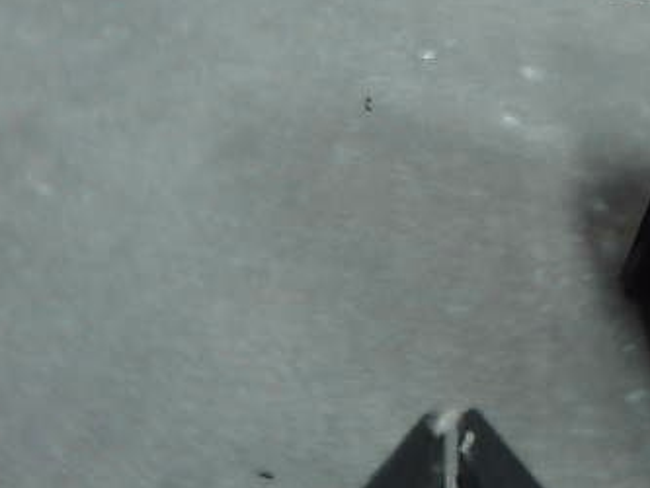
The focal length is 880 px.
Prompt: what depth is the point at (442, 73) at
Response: 507 mm

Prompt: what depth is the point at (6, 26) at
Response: 481 mm

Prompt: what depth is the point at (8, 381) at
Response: 280 mm

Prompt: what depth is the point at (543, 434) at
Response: 282 mm

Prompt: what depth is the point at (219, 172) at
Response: 389 mm

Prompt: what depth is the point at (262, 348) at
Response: 302 mm

